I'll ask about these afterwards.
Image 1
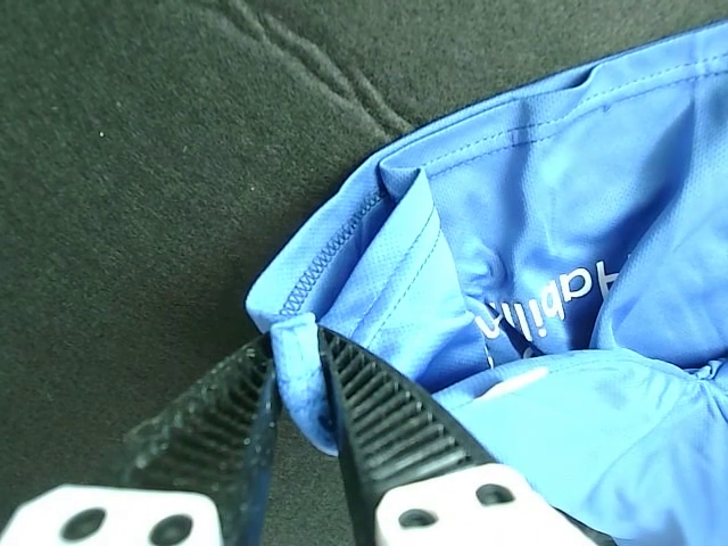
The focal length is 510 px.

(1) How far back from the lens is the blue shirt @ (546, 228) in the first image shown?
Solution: Roughly 19.9 centimeters from the viewpoint.
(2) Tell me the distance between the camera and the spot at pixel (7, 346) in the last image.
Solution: Estimated at 21.4 centimeters.
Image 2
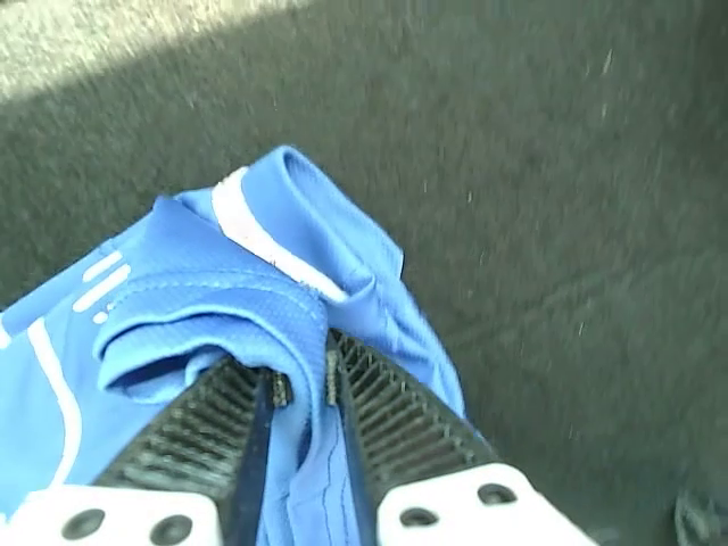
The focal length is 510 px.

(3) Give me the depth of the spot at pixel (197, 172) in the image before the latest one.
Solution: Somewhere near 19.2 centimeters.
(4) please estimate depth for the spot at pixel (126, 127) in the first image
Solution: It's roughly 18.6 centimeters from the lens.
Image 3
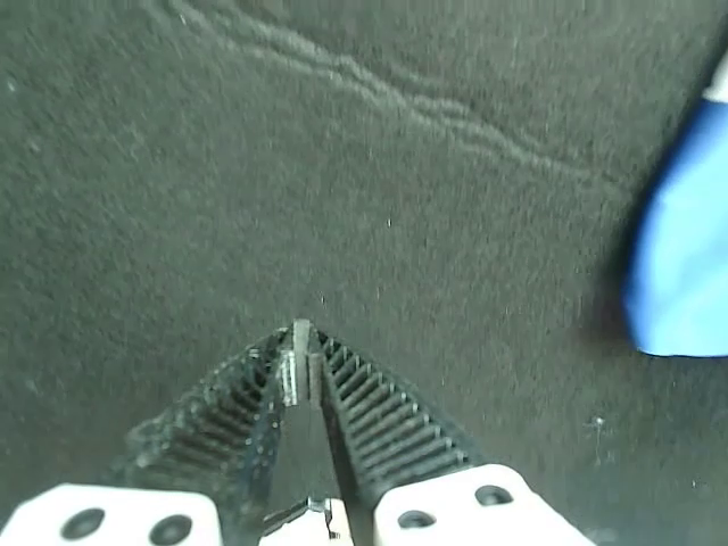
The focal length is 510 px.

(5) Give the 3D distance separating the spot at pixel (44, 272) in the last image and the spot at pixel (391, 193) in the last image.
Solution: approx 15.5 centimeters
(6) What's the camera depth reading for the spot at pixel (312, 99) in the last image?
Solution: It's about 20.5 centimeters away.
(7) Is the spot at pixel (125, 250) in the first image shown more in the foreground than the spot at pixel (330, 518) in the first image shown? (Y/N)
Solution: Y
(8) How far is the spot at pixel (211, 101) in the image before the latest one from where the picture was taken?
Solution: 20.6 centimeters from the camera.
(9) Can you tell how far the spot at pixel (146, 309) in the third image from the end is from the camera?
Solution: About 20.9 centimeters.
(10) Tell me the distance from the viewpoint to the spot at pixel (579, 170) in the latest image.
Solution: 22.6 centimeters, roughly.
